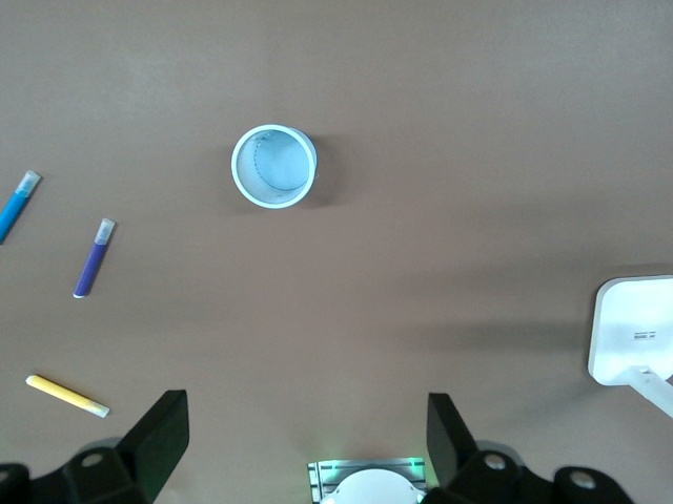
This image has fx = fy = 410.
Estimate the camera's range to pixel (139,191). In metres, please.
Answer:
approx. 0.552 metres
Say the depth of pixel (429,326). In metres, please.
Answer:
approx. 0.601 metres
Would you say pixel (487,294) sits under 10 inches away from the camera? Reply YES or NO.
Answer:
NO
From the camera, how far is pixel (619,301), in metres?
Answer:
approx. 0.563 metres
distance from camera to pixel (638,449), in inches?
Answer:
approx. 25.9 inches
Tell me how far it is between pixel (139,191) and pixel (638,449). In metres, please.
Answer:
approx. 0.870 metres
